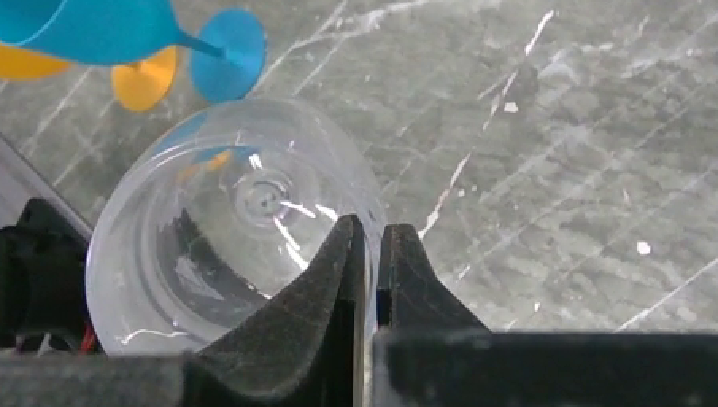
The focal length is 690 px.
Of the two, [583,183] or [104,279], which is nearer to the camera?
[104,279]

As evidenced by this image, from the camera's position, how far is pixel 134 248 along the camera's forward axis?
200 millimetres

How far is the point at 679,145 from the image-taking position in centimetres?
36.0

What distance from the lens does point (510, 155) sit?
1.343 ft

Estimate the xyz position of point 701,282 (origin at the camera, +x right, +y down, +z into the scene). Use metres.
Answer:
(0.179, 0.041, 0.351)

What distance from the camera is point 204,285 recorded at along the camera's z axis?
0.657ft

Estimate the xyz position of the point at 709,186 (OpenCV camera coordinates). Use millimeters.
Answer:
(185, -9, 351)

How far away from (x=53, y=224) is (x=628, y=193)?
47.3 cm

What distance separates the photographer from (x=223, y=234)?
0.202 m

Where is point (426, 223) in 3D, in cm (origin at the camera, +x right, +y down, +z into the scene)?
(4.3, 1.2, 43.5)

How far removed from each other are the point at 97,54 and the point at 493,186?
0.827 ft

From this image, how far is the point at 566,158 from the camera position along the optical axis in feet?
1.286

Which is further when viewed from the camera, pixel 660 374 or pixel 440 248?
pixel 440 248

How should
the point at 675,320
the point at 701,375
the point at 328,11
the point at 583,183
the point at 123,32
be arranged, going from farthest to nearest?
1. the point at 328,11
2. the point at 123,32
3. the point at 583,183
4. the point at 675,320
5. the point at 701,375

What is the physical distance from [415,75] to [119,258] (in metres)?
0.286

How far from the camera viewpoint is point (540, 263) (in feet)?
1.298

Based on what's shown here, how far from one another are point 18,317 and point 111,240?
1.176 feet

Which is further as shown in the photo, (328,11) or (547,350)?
(328,11)

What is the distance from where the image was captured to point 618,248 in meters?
0.373

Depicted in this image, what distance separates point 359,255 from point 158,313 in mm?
100

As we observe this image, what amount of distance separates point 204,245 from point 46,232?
0.438m

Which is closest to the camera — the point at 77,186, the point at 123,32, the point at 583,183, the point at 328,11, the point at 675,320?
the point at 675,320

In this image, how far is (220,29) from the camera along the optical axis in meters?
0.536
